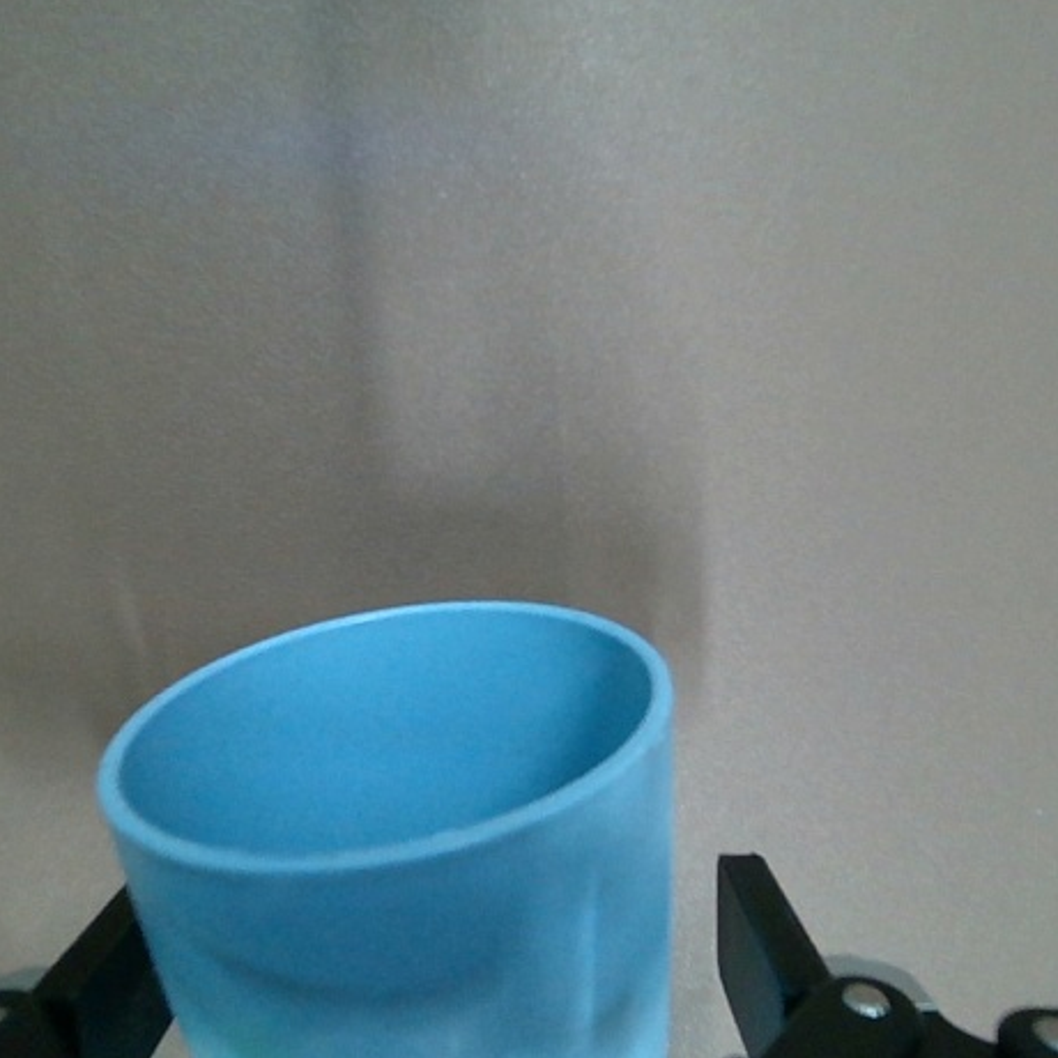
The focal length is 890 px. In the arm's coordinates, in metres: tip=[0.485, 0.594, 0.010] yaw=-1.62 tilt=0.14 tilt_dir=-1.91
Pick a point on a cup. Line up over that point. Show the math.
Cup: pixel (408, 849)
Spot straight below the gripper: (457, 874)
Error right in the picture: about -0.010 m
Error up in the picture: about 0.037 m
Picture right, in the arm's axes = (cos(yaw), sin(yaw)) = (cos(-1.62), sin(-1.62)) = (-0.049, -0.999)
Picture up, in the arm's axes = (-sin(yaw), cos(yaw)) = (0.999, -0.049)
Move = error right * picture right + error up * picture up = -0.010 * (-0.049, -0.999) + 0.037 * (0.999, -0.049) = (0.037, 0.008) m
New position = tip + move = (0.485, 0.594) + (0.037, 0.008) = (0.522, 0.602) m
Length of the move = sqrt(0.037^2 + 0.008^2) = 0.038 m
Lined up before the move (within 0.02 m)? 0.038 >= 0.02, so no
